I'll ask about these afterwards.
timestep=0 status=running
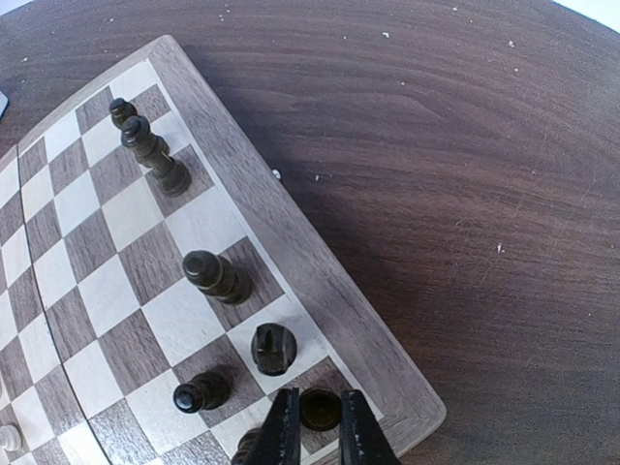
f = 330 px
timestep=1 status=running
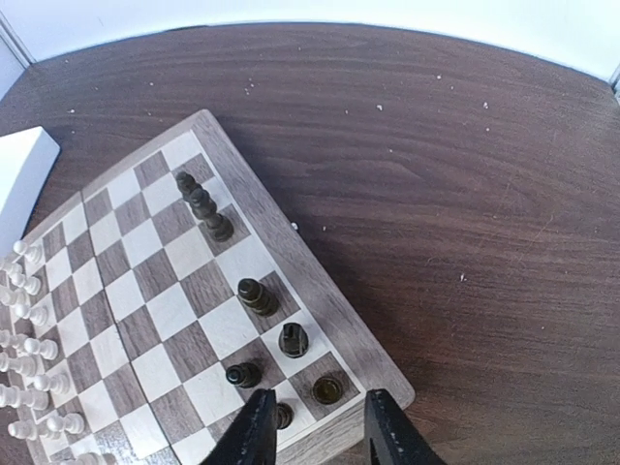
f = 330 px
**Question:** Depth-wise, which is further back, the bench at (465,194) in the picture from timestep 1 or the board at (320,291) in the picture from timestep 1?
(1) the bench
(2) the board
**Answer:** 1

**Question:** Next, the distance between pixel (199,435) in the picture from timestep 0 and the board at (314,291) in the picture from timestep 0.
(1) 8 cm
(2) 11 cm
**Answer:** 1

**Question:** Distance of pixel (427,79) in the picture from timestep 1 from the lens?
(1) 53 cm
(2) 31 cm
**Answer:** 2

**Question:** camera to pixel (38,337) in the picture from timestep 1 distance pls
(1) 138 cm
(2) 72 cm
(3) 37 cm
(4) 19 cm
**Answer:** 4

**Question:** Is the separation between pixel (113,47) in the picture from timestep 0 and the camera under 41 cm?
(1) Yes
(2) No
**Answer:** 1

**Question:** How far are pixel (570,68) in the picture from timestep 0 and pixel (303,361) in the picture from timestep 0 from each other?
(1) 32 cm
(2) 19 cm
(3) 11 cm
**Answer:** 1

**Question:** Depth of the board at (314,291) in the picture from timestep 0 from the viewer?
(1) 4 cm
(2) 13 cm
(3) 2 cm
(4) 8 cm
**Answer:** 2

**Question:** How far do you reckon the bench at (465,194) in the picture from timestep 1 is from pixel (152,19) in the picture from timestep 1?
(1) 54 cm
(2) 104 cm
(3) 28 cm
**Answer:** 1

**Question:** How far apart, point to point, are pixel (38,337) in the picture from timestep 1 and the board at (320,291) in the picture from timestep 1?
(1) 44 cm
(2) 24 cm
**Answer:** 2

